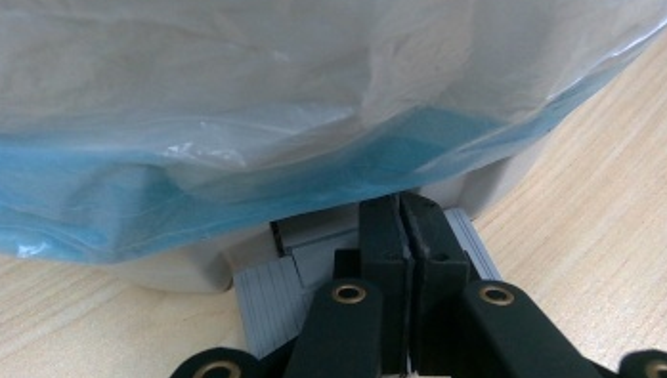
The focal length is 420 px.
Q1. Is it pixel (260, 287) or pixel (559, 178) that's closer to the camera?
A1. pixel (260, 287)

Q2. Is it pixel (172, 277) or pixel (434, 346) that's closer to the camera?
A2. pixel (434, 346)

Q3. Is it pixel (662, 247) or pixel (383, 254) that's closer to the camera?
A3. pixel (383, 254)

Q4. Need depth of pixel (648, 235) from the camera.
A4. 12.6 cm

